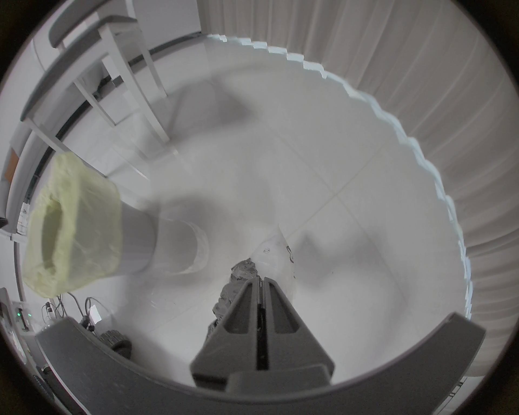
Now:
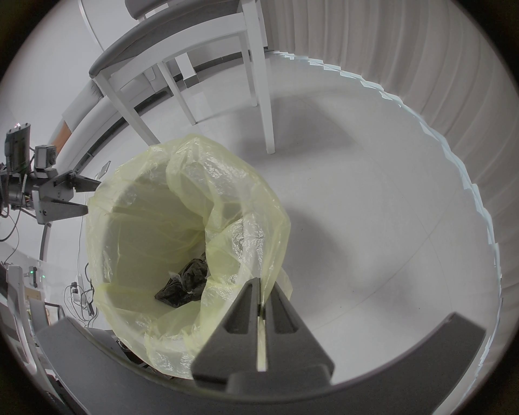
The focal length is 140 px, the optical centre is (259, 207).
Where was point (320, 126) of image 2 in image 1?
[218, 105]
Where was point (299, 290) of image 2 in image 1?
[186, 260]
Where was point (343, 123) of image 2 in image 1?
[244, 97]
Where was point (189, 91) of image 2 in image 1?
[116, 92]
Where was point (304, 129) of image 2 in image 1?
[202, 111]
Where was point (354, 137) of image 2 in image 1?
[251, 109]
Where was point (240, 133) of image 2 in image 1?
[146, 128]
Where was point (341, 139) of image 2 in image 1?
[236, 113]
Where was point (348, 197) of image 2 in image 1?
[230, 168]
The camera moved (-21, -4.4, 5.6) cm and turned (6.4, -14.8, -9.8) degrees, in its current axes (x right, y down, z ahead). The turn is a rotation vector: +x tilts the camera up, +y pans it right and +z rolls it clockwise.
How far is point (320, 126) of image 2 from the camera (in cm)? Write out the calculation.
Same point in image 1: (218, 105)
Lens distortion: too large to triangulate
Estimated depth ~ 48.6 cm
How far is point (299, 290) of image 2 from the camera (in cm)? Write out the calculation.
Same point in image 1: (186, 260)
Lens distortion: too large to triangulate
Estimated depth ~ 28.2 cm
